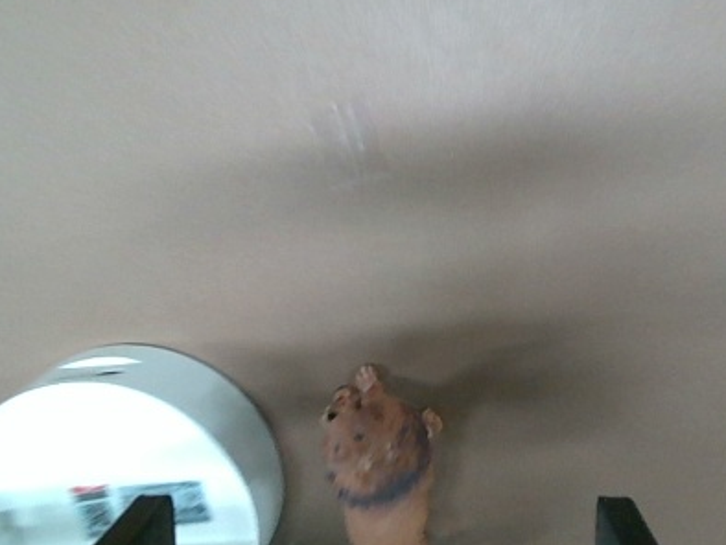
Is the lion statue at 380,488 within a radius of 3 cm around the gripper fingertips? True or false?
False.
